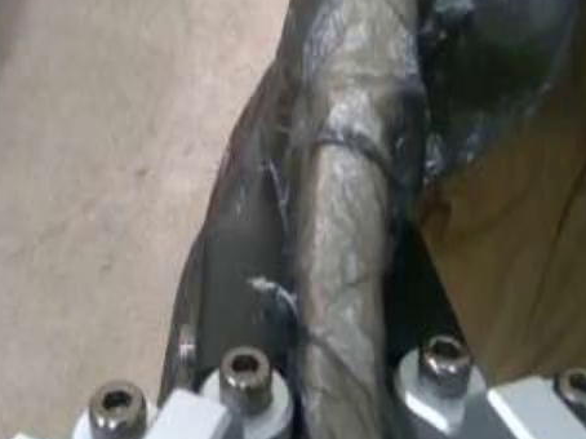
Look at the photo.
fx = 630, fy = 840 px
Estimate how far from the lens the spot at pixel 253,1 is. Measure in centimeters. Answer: 78.1 cm
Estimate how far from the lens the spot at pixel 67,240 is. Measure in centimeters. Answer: 59.2 cm
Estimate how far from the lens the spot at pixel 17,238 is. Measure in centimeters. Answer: 58.9 cm
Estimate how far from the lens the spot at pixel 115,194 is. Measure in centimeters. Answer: 62.4 cm
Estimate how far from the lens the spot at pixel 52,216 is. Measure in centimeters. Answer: 60.4 cm
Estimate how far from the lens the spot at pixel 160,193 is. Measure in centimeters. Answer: 62.8 cm
